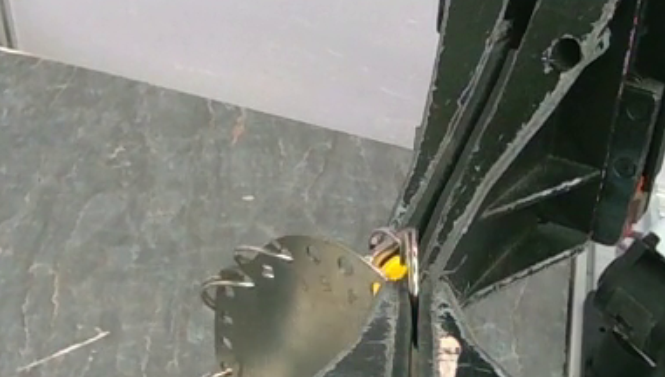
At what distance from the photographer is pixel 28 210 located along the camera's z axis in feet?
2.389

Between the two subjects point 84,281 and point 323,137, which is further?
point 323,137

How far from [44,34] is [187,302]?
47.6 centimetres

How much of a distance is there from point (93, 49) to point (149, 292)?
16.31 inches

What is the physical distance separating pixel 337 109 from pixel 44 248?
363 mm

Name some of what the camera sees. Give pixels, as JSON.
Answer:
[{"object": "plate", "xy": [294, 323]}, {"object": "yellow key", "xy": [388, 274]}]

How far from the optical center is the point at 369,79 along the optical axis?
86.7 cm

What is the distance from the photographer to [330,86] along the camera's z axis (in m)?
0.887

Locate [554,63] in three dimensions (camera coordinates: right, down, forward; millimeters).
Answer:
(54, -30, 180)

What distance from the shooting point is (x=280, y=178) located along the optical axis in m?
0.793

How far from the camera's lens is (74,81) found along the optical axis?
901 millimetres

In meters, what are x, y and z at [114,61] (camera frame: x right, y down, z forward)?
(-0.261, -0.153, 0.957)

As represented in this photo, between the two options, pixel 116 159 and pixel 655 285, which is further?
pixel 116 159

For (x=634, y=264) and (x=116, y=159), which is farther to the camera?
(x=116, y=159)

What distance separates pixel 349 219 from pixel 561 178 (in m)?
0.555

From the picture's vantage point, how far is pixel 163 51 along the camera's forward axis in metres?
0.928

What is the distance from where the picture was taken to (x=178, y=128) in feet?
2.778

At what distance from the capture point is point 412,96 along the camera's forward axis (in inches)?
33.94
